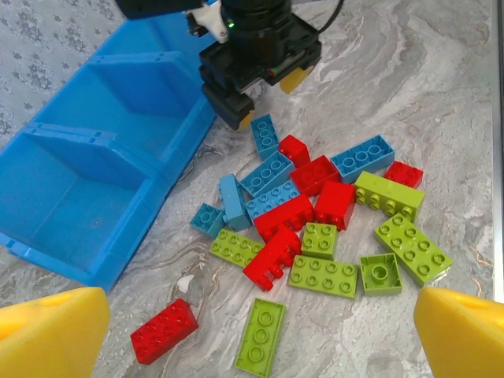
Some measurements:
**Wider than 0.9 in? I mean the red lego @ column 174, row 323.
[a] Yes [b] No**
a

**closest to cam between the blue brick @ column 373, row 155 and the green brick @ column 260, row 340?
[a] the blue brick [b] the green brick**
b

